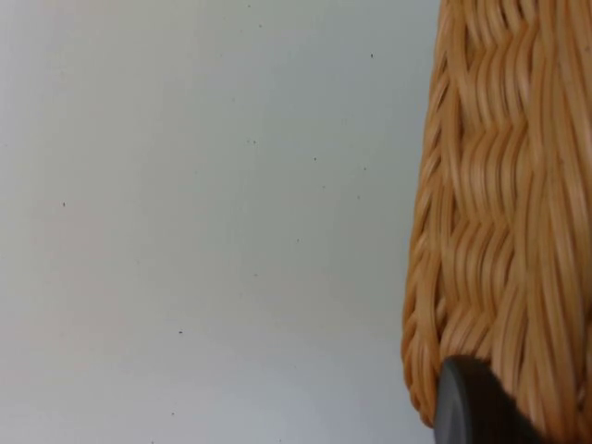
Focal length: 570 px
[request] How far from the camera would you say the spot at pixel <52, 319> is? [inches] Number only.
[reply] 8.8
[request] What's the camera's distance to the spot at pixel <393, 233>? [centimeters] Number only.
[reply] 29.7
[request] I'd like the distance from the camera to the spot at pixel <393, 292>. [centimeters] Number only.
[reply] 29.5
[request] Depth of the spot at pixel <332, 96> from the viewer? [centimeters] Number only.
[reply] 28.6
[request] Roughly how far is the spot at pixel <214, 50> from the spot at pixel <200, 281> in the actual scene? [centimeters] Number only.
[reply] 10.5
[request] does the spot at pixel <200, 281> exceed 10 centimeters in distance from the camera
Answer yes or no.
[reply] Yes.
